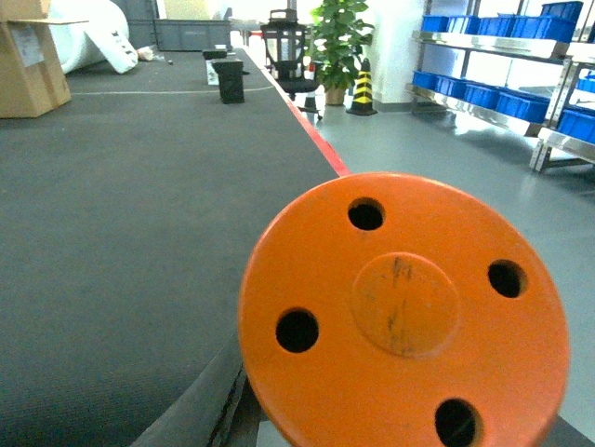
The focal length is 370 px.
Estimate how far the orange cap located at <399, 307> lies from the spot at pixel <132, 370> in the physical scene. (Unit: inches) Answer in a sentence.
From the spot at pixel <132, 370> to the orange cap located at <399, 307> it is 13.8 in.
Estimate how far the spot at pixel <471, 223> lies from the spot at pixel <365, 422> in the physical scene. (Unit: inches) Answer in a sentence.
From the spot at pixel <365, 422> to the spot at pixel <471, 223> it is 1.8 in.
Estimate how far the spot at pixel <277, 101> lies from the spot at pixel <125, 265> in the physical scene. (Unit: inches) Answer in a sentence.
From the spot at pixel <125, 265> to the spot at pixel <277, 101> it is 39.7 in.
